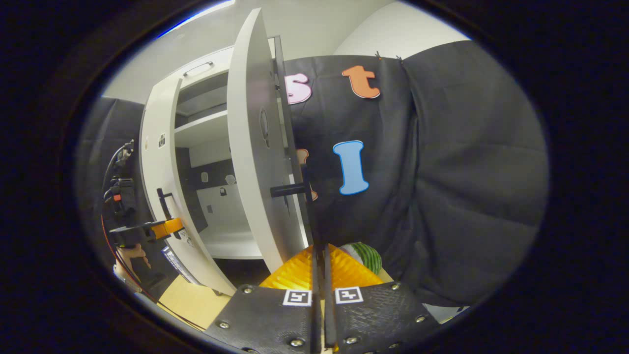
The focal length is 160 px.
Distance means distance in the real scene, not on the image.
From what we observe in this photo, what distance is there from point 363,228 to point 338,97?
79.0cm

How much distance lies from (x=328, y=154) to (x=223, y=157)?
1.531ft

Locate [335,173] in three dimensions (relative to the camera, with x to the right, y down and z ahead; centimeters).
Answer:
(9.5, -4.1, 74.4)

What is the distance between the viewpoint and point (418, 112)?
0.628m

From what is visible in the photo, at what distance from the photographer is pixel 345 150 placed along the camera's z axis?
0.727m

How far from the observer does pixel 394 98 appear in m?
0.656

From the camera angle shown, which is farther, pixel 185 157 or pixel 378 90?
pixel 378 90

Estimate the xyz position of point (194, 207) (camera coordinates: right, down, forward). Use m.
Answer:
(-0.488, 0.120, 0.486)

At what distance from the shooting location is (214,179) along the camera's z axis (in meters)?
0.531

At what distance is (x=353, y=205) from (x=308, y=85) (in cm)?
75.2

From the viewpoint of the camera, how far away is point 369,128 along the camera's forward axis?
28.12 inches

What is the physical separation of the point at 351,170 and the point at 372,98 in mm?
461

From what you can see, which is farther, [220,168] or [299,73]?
[299,73]

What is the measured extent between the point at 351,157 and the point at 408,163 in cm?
30.7

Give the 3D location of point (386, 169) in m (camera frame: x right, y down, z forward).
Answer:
(0.349, -0.065, 0.717)

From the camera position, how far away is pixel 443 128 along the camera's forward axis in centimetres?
51.2

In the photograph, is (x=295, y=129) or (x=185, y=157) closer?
(x=185, y=157)

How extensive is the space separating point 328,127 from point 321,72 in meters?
0.391

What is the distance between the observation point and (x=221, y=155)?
516 millimetres

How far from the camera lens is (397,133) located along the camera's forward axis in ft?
2.227

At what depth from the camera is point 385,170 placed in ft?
2.363

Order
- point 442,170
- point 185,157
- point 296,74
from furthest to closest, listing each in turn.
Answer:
point 296,74 > point 442,170 > point 185,157

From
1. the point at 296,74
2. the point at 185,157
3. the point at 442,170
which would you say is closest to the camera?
the point at 185,157
